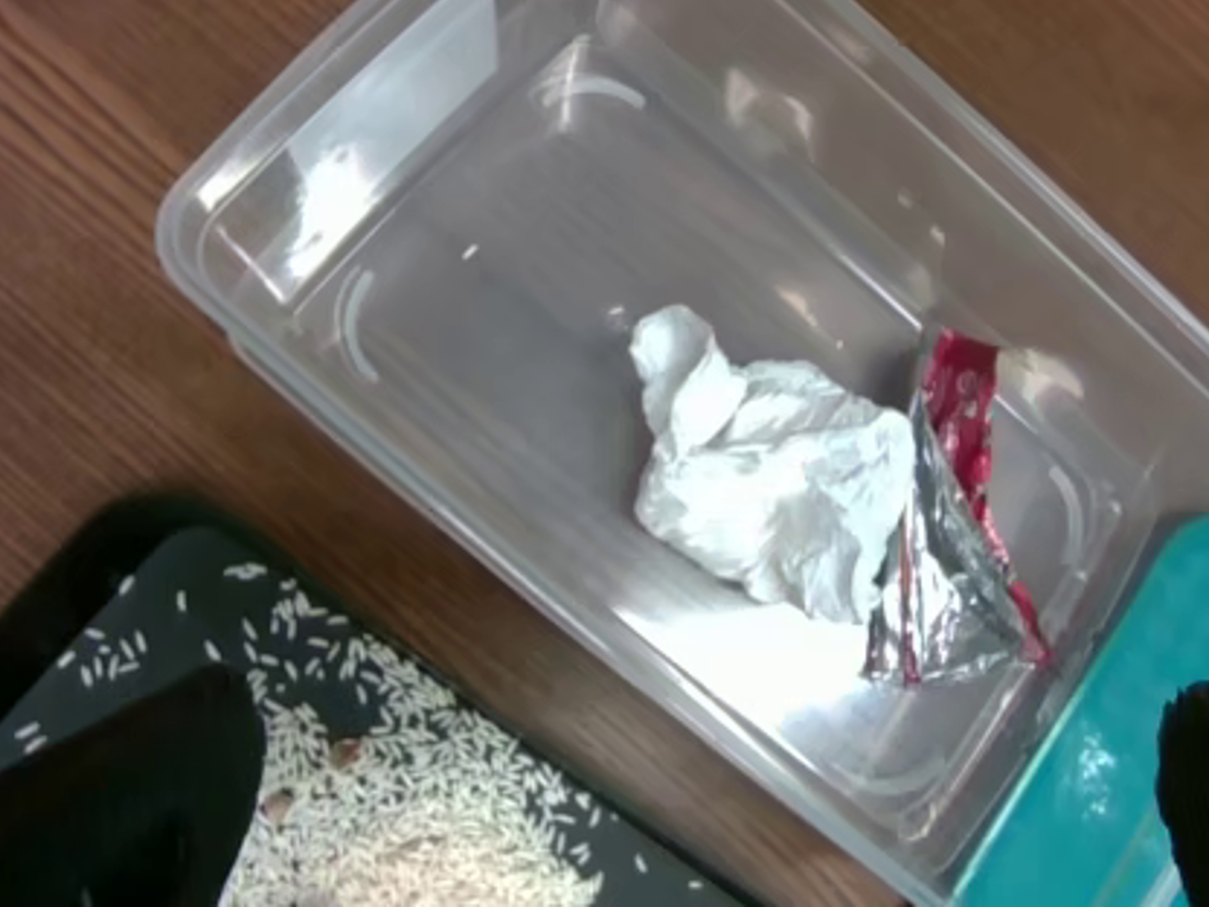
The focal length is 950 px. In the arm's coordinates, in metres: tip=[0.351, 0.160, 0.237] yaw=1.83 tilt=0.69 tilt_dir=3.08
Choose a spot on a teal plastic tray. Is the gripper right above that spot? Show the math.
Teal plastic tray: at (1076, 850)
Going straight down, the gripper lands at: (530, 613)
Gap right in the image: about 0.209 m
Gap up in the image: about -0.090 m
Image right, in the arm's axes = (cos(yaw), sin(yaw)) = (cos(1.83), sin(1.83)) = (-0.256, 0.967)
Image up, in the arm's axes = (-sin(yaw), cos(yaw)) = (-0.967, -0.256)
Move = gap right * image right + gap up * image up = 0.209 * (-0.256, 0.967) + (-0.090) * (-0.967, -0.256) = (0.034, 0.225) m
Goal = tip + move = (0.351, 0.160) + (0.034, 0.225) = (0.385, 0.385) m
Distance to move = sqrt(0.034^2 + 0.225^2) = 0.228 m
Lined up (within 0.02 m)? 0.228 >= 0.02, so no
